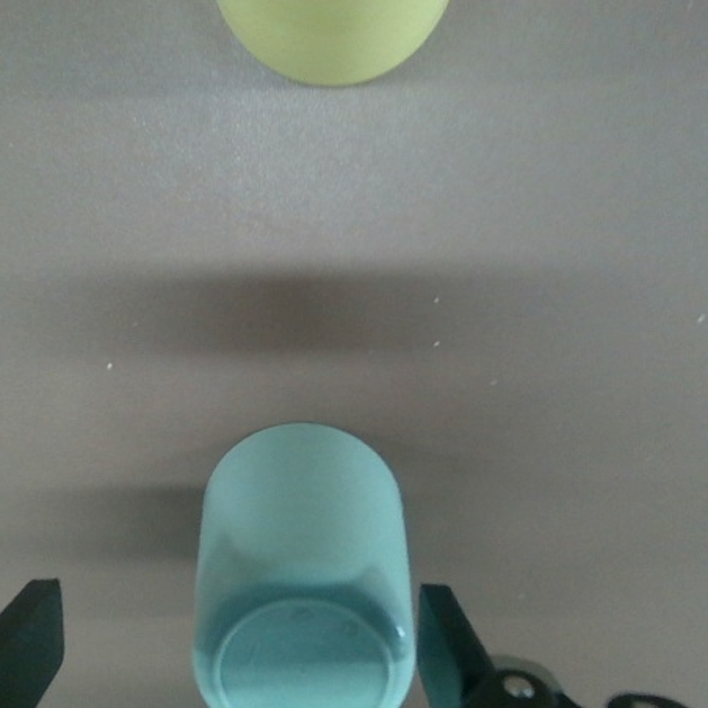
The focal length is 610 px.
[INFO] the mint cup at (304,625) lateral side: right
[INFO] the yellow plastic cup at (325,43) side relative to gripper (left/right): right
